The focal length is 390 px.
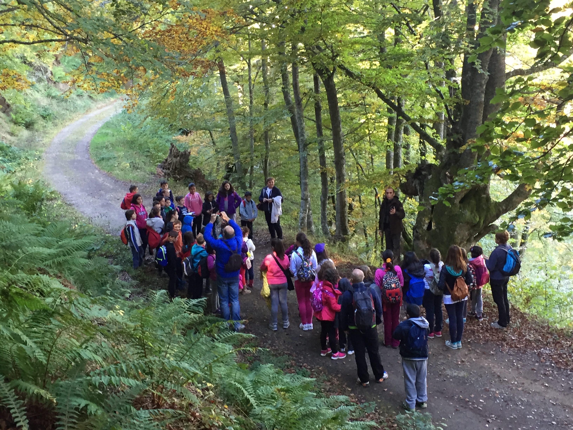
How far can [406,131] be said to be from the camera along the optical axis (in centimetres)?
1733

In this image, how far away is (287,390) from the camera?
4363 millimetres

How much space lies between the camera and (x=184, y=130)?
24594 mm

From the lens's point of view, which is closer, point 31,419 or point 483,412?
point 31,419

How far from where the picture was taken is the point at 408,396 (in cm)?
592

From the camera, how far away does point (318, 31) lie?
9.12m

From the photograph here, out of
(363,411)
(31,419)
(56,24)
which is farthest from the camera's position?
(56,24)

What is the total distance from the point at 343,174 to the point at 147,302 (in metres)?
7.53

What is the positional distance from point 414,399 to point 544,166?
3.99 m

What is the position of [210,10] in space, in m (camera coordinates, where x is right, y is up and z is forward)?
(-2.00, 5.36, 10.11)

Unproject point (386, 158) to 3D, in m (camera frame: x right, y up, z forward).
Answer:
(4.37, 2.48, 16.86)

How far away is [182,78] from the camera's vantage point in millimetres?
12734

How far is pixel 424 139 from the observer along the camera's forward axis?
10.7 m

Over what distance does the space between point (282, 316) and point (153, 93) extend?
8481 millimetres

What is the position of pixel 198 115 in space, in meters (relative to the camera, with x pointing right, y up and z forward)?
(-4.29, 4.83, 18.72)

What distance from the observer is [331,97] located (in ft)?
39.6

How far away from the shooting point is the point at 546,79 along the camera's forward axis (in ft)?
25.8

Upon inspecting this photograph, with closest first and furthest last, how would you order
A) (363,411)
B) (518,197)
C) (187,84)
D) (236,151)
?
1. (363,411)
2. (518,197)
3. (187,84)
4. (236,151)

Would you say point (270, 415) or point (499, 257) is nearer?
point (270, 415)

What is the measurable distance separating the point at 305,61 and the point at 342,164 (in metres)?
3.50

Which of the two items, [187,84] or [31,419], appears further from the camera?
[187,84]

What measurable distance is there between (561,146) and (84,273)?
11.3 meters

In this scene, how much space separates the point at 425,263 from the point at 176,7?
7.53m
